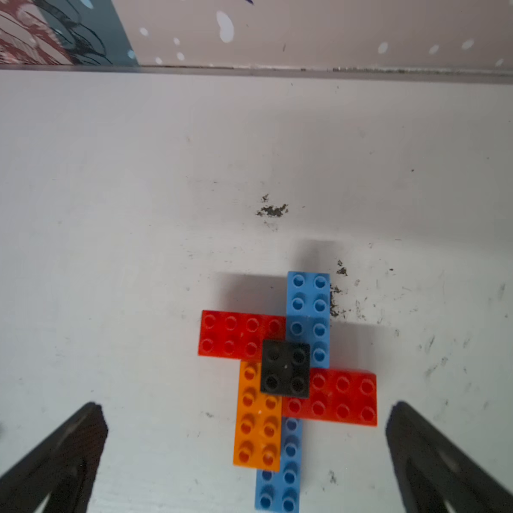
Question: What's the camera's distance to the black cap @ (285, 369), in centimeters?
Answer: approximately 18.6 centimeters

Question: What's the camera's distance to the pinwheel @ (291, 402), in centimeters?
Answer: approximately 19.7 centimeters

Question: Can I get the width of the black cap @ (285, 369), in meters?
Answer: approximately 0.031 meters

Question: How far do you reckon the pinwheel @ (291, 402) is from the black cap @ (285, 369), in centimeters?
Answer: approximately 2.8 centimeters

